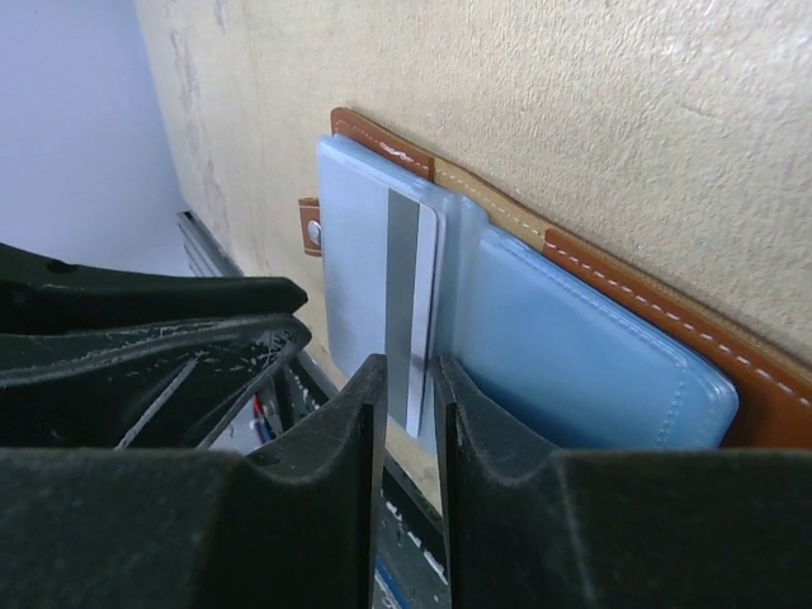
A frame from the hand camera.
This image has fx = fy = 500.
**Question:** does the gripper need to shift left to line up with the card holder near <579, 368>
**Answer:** nope

